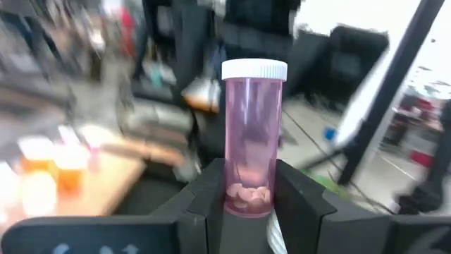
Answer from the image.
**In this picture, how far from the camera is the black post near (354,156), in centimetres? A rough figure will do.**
about 58 cm

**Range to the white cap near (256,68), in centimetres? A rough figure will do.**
about 8 cm

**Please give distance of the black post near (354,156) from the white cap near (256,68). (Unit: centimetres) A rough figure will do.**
about 60 cm

